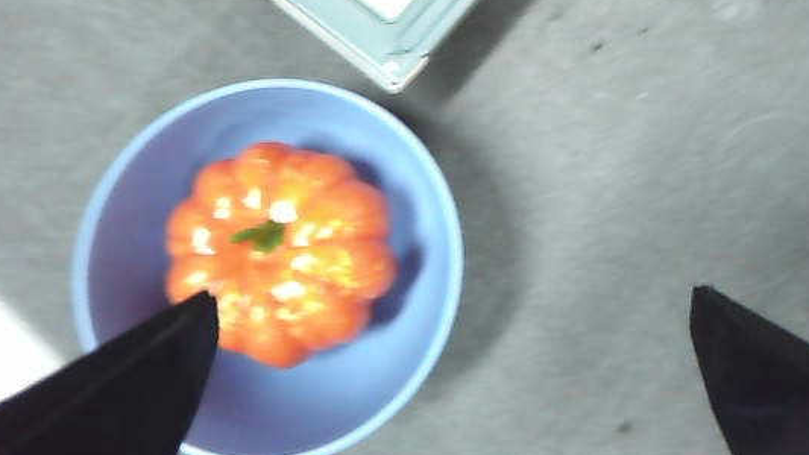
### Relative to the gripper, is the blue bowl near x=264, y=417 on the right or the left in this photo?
left

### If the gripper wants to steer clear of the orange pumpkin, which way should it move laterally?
right

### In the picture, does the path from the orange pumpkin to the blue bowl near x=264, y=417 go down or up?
down

